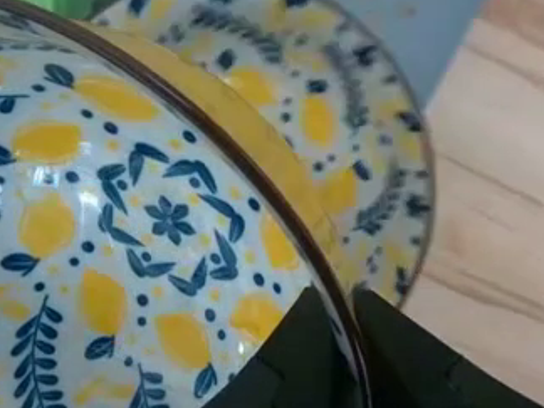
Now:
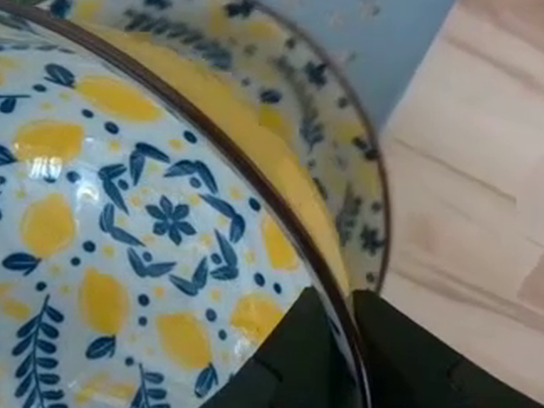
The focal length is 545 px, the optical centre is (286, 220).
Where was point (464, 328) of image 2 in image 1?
[495, 331]
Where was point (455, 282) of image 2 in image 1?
[486, 285]
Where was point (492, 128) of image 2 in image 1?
[517, 134]
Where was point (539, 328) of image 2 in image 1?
out of view
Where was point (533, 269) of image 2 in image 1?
out of view
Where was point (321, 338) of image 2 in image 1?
on the gripper
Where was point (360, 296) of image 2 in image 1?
on the gripper
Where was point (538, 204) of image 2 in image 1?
out of view
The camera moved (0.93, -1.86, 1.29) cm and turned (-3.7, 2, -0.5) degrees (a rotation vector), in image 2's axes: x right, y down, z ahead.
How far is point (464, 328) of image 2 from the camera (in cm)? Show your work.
Match in image 1: (495, 331)
Lens distortion: small
Corrected for the turn = (495, 331) rotated by (3.7, -2, 0.5) degrees = (471, 295)
Parallax in y = 295 - 328 = -33 px
Pixels from centre = 295 - 220 = 75 px
Depth = (focal length · move down - pixels from centre · move ahead) / parallax = (545 · (-1.86) - 75 · 1.29) / (-33) = (-1013.7 - 96.75) / (-33) = -1110.45 / (-33) = 33.6 cm
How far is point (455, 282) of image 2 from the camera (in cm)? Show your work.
Match in image 1: (486, 285)
Lens distortion: small
Corrected for the turn = (486, 285) rotated by (3.7, -2, 0.5) degrees = (463, 251)
Parallax in y = 251 - 282 = -31 px
Pixels from centre = 251 - 220 = 31 px
Depth = (focal length · move down - pixels from centre · move ahead) / parallax = (545 · (-1.86) - 31 · 1.29) / (-31) = (-1013.7 - 39.99) / (-31) = -1053.69 / (-31) = 34.0 cm
